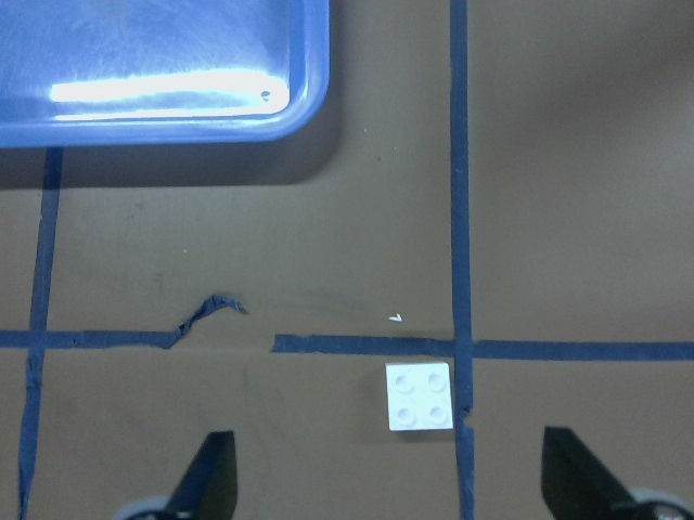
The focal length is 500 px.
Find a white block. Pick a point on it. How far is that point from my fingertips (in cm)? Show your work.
Where the fingertips would meet: at (386, 441), depth: about 16.0 cm
White block: at (418, 387), depth: about 25.1 cm
Ahead = object depth - fingertip depth = 25.1 - 16.0 = 9.1 cm
Right of the fingertips: about 2.2 cm
Down from the fingertips: about 0.6 cm
Total distance = sqrt(ahead^2 + right^2 + down^2) = sqrt(9.1^2 + 2.2^2 + 0.6^2) = 9.4 cm
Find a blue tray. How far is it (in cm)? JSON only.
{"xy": [98, 70], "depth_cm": 30.4}
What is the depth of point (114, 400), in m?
0.276
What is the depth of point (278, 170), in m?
0.291
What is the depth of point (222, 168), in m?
0.292
